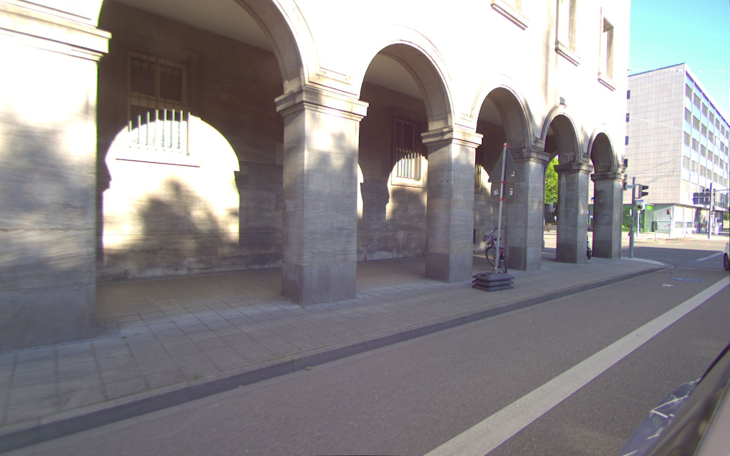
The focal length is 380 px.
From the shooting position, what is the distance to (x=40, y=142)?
12.9 feet

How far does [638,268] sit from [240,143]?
1234 cm

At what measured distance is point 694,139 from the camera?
56.1m

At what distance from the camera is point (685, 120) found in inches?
2021

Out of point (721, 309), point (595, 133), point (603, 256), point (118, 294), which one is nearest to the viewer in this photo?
point (118, 294)

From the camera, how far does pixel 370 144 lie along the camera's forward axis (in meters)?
11.4

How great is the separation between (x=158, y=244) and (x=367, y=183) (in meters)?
5.86

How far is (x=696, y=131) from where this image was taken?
55992 mm

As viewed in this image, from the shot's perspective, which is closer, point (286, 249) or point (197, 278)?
point (286, 249)

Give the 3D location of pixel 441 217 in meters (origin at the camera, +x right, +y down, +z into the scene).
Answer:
(1.87, -0.13, 8.62)

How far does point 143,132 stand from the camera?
306 inches

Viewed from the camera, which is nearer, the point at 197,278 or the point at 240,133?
the point at 197,278

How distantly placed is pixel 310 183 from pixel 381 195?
233 inches

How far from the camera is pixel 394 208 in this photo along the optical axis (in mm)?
12079

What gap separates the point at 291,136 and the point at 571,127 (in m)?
10.7

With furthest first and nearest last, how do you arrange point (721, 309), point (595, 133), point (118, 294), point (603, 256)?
point (603, 256) → point (595, 133) → point (721, 309) → point (118, 294)

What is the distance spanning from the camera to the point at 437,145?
8705 mm

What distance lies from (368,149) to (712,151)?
8090cm

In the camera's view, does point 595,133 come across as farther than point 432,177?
Yes

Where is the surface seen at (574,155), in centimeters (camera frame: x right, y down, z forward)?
(746, -228, 1315)

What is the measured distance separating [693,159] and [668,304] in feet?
219

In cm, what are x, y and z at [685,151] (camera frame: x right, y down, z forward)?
(4430, -940, 5134)

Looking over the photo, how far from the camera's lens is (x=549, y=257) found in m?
13.7
